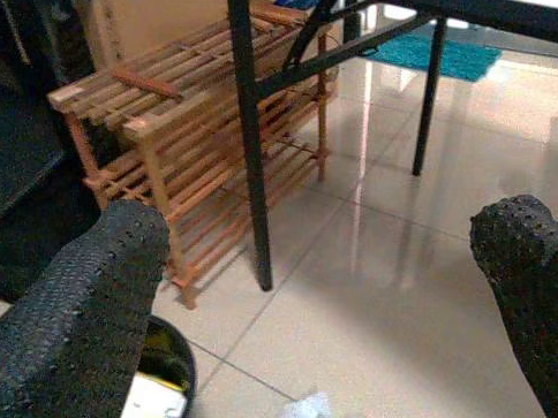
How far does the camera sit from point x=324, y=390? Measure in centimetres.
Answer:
83.6
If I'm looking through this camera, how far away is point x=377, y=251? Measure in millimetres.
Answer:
1079
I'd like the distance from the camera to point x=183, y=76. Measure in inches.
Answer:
32.8
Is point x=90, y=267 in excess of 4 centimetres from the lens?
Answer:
Yes.
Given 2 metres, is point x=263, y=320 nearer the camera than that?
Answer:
Yes.
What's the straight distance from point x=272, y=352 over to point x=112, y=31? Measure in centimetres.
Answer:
69.5
